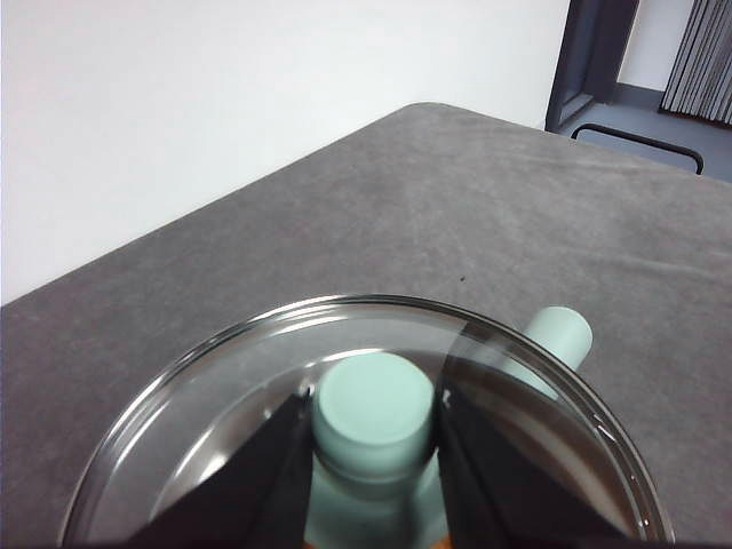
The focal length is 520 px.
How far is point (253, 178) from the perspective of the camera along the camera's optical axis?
613mm

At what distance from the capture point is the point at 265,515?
84 mm

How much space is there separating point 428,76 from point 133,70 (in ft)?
1.617

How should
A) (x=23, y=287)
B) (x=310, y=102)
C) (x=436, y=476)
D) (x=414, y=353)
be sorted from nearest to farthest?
(x=436, y=476) → (x=414, y=353) → (x=23, y=287) → (x=310, y=102)

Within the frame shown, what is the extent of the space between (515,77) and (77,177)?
901mm

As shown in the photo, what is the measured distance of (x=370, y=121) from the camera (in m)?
0.748

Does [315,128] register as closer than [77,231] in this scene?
No

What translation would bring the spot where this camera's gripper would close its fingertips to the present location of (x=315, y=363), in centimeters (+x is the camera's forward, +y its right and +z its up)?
(6.5, -2.3, -0.2)

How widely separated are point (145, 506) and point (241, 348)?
0.056 metres

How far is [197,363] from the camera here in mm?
178

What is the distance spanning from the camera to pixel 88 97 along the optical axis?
1.416ft

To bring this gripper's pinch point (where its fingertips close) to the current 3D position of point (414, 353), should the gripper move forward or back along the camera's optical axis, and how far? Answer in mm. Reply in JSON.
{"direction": "forward", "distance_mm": 64}

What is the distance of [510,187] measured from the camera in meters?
0.621

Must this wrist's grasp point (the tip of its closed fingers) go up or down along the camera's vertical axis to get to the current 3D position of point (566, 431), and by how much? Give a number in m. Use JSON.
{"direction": "down", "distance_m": 0.020}

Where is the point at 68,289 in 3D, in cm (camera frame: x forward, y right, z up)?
(45.6, -26.7, -1.3)

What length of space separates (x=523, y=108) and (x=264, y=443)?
1221 millimetres

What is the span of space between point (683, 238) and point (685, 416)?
0.803ft

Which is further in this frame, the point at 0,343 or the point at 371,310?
the point at 0,343

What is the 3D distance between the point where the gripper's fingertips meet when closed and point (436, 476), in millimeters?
24

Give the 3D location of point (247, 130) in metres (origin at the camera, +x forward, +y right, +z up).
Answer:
(0.577, -0.141, 0.160)

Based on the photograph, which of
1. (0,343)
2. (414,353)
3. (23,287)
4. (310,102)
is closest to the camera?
(414,353)

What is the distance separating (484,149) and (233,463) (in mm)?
665

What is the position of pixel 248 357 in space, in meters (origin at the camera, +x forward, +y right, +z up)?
(0.184, -0.045, -0.029)

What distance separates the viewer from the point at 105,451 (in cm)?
15.4

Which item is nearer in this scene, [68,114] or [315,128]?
[68,114]

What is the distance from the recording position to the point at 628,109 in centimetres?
288.7

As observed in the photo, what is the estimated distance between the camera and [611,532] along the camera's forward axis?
6.8 centimetres
